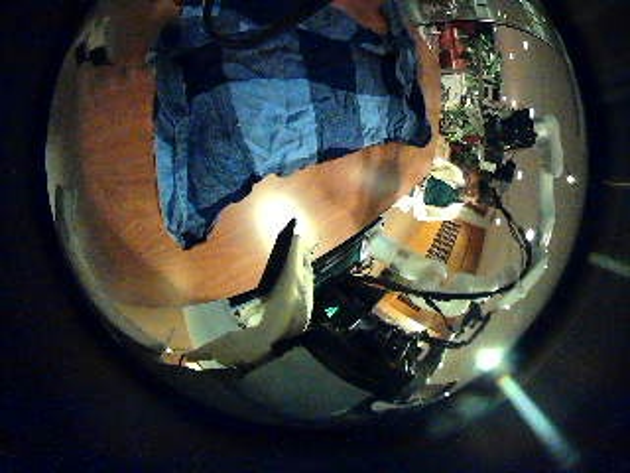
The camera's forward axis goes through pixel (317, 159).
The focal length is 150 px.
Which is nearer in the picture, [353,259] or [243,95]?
[243,95]

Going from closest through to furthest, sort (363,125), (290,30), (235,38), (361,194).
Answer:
(235,38) → (290,30) → (363,125) → (361,194)

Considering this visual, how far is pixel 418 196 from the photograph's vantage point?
1059mm

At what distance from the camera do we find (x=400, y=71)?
0.816 feet

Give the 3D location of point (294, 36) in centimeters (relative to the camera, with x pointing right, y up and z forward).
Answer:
(-2.3, 12.6, 12.4)

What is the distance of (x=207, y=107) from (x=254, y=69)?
0.165 ft

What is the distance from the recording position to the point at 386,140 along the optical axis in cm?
29.1

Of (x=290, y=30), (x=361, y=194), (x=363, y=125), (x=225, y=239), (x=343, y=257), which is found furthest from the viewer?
(x=343, y=257)

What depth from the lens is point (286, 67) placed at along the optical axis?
0.417 feet

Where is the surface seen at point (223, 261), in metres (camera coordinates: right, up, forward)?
(-0.124, -0.134, 0.150)

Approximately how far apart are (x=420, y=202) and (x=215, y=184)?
1.378m

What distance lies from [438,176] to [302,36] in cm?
139.7

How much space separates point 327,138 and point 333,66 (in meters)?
0.090

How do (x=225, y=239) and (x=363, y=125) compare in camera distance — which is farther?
(x=363, y=125)

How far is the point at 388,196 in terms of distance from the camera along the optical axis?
39.4 cm

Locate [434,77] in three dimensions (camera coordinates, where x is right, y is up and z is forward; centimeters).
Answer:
(53.3, 37.3, 50.8)

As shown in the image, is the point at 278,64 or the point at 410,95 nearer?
the point at 278,64

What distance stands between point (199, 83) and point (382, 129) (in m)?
0.266

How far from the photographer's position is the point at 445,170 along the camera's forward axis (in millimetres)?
1024

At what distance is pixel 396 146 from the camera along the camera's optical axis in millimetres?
358

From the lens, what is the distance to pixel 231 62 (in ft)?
0.324

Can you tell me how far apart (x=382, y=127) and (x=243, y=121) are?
0.228 m

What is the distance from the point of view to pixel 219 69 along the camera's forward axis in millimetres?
96
